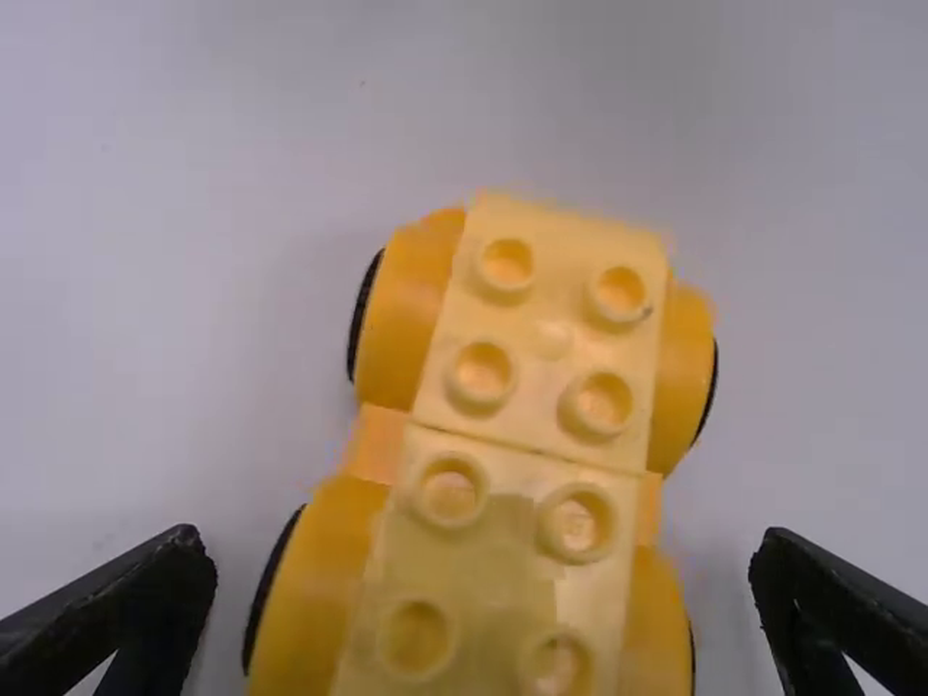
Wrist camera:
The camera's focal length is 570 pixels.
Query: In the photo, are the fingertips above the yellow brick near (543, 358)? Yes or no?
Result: No.
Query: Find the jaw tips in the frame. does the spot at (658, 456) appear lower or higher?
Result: Higher.
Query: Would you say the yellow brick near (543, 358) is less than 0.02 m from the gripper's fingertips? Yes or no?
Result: No.
